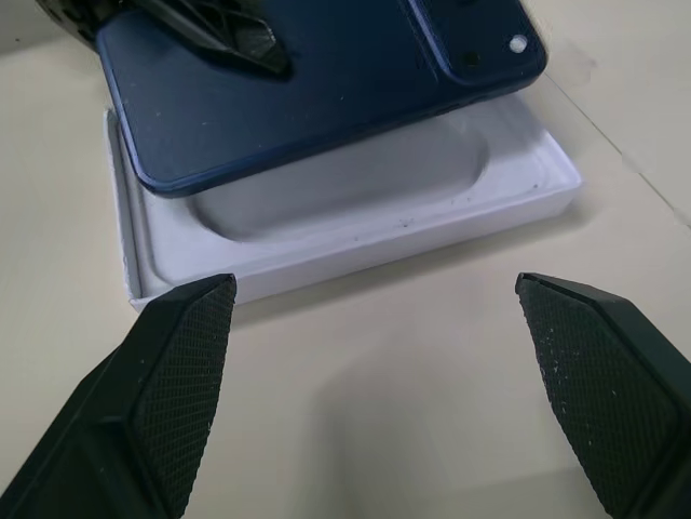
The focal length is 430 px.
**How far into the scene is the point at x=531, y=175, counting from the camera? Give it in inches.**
That's 7.0 inches.

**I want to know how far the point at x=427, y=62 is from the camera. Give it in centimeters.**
Looks like 15.6 centimeters.

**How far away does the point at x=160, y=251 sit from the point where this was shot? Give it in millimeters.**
160 millimeters, roughly.

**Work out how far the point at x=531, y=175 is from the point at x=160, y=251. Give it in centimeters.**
Best guess: 15.3 centimeters.

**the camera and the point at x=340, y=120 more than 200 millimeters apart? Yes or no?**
no

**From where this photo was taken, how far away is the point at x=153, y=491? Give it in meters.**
Approximately 0.060 meters.

